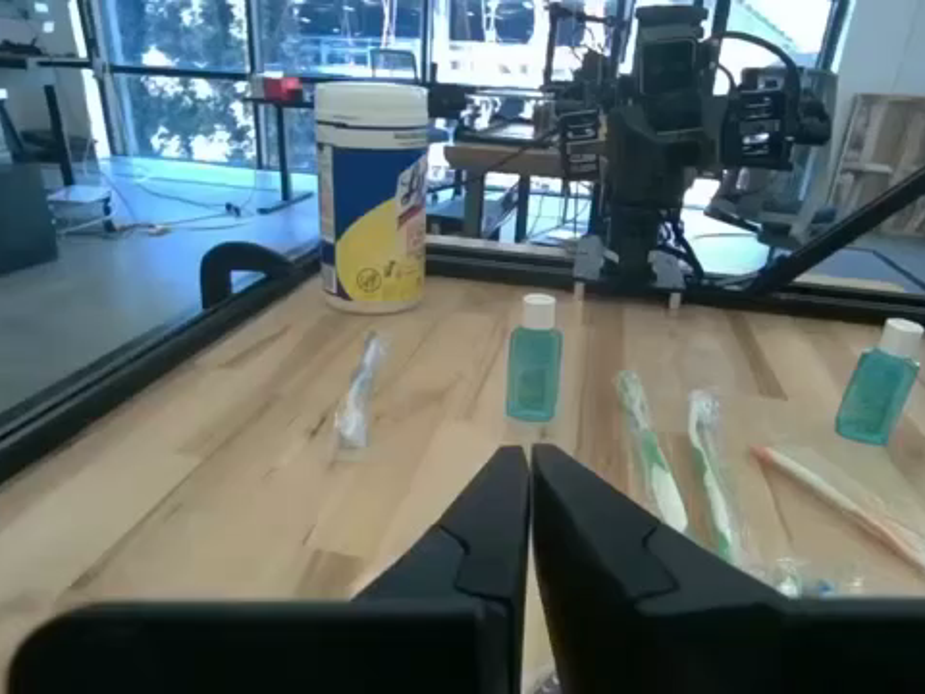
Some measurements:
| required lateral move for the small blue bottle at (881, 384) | Right |
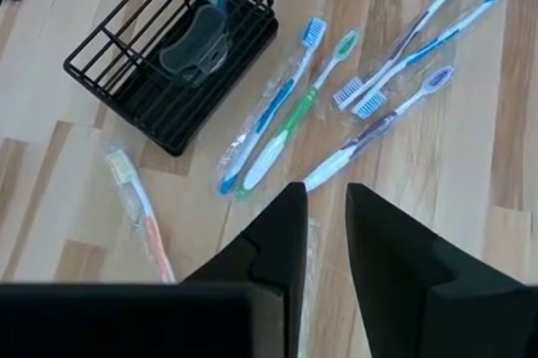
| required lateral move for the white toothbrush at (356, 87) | Right |
